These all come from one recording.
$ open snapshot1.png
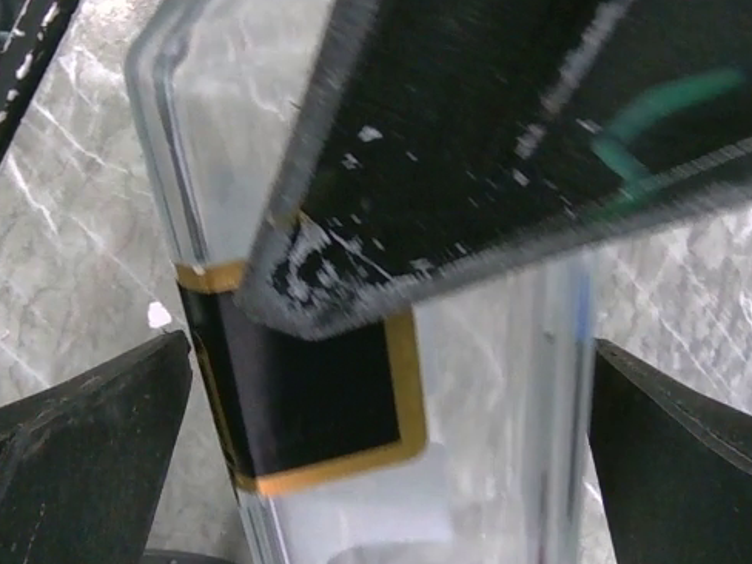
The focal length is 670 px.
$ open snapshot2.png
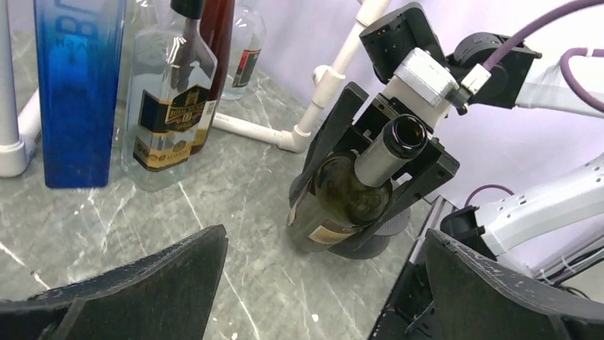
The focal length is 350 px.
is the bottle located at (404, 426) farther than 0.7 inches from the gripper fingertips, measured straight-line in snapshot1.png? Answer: yes
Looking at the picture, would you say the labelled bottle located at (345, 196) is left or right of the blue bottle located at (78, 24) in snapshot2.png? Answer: right
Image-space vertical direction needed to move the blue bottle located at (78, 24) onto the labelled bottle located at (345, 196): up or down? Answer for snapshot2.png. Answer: down
